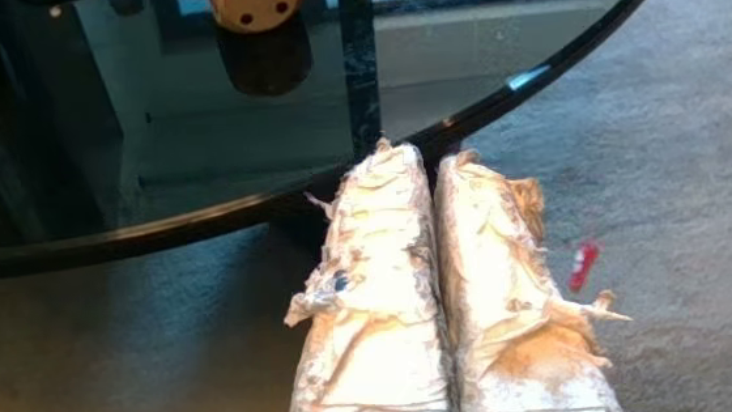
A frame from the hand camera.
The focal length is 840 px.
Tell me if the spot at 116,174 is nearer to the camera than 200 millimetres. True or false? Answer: false
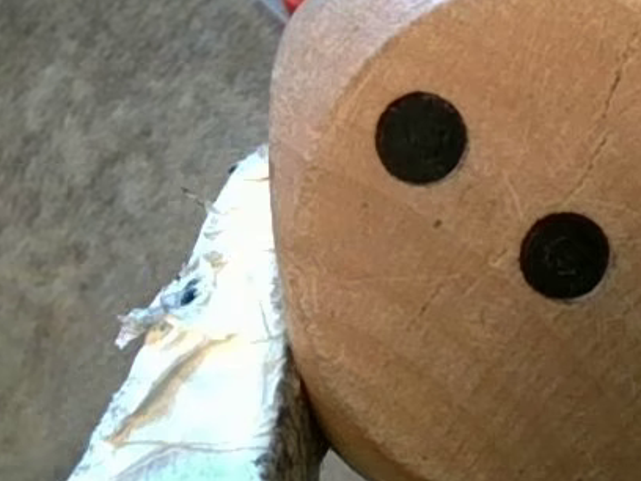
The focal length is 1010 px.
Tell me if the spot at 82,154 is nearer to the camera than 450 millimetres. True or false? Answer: false
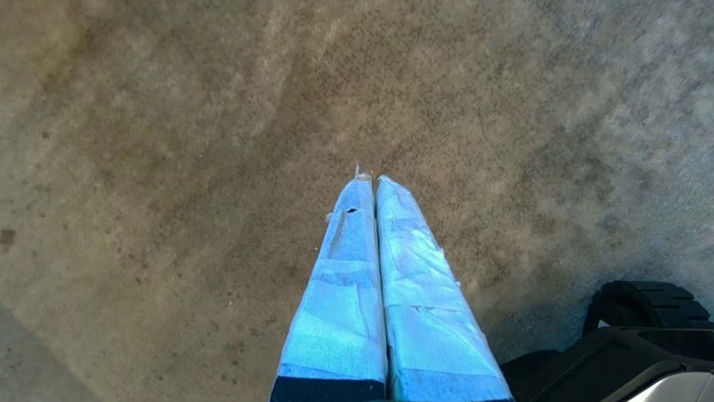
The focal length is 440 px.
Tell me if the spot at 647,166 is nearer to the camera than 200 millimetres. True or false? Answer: false
